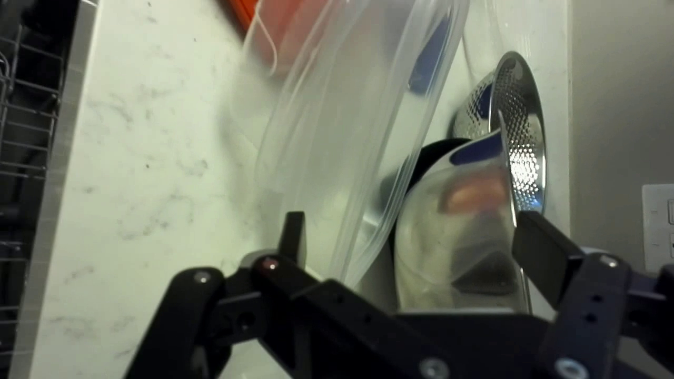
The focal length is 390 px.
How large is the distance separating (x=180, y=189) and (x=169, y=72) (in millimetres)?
74

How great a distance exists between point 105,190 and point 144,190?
0.021 m

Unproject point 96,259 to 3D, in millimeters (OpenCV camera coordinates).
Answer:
(-130, 37, 206)

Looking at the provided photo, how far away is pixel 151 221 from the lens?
230 mm

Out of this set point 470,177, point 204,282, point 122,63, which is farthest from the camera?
point 470,177

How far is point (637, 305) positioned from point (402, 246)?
205 millimetres

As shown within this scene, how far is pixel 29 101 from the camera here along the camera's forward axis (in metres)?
0.499

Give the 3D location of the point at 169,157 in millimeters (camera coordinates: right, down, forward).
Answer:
(-106, -20, 240)

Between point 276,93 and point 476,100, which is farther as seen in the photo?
point 476,100

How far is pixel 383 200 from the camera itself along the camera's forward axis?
34.2cm

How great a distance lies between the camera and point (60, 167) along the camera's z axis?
20.1cm

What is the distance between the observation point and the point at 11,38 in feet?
1.610

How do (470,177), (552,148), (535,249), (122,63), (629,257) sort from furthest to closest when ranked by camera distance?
1. (552,148)
2. (629,257)
3. (470,177)
4. (122,63)
5. (535,249)

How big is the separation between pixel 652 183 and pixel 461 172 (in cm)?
44.0

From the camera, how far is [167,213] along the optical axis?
0.777ft

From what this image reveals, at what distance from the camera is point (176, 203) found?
24.1 cm

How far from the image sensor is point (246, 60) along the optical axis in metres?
0.288

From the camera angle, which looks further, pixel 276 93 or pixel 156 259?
pixel 276 93

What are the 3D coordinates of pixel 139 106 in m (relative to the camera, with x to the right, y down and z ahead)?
(-0.118, -0.050, 0.228)

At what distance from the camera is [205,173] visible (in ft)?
0.845

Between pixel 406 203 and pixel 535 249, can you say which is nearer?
pixel 535 249

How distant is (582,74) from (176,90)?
0.682 metres

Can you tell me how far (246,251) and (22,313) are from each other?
0.414 feet
